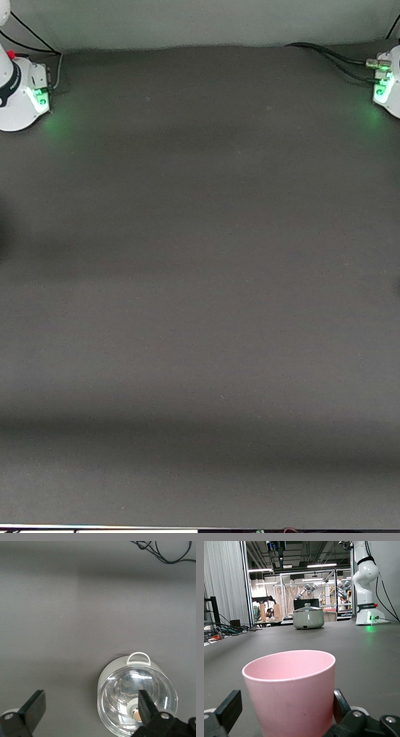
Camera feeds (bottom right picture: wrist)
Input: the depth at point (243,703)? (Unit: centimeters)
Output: Roughly 22.4 centimetres from the viewpoint.
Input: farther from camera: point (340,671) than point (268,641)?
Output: No
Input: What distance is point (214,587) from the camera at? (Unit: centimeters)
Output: About 279.3 centimetres from the camera.
